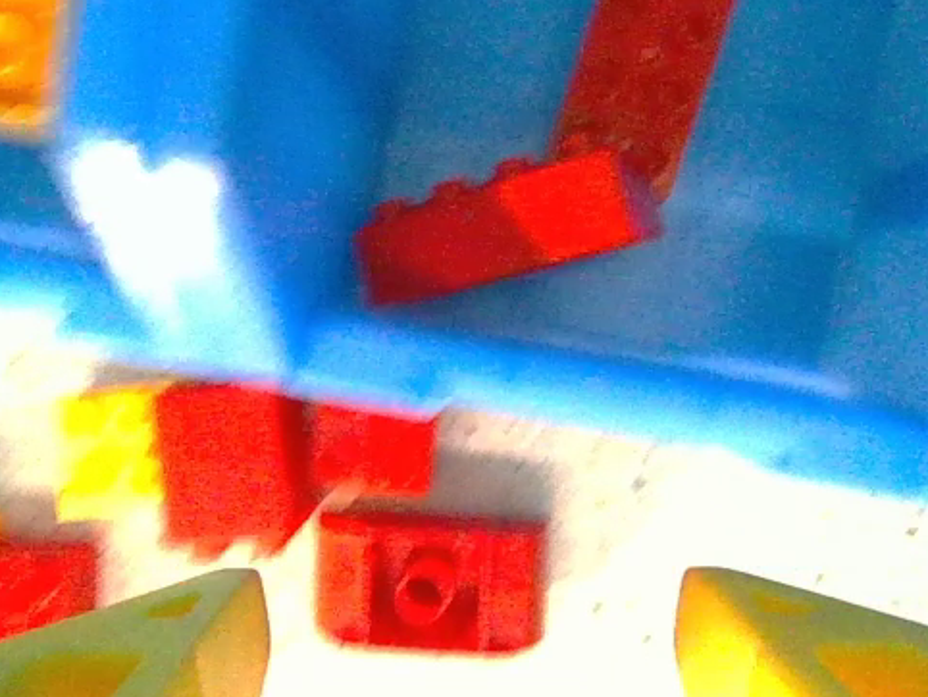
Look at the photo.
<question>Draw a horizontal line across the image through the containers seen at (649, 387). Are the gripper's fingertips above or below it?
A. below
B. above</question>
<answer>A. below</answer>
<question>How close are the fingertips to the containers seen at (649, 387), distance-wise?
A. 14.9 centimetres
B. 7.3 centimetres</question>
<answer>B. 7.3 centimetres</answer>
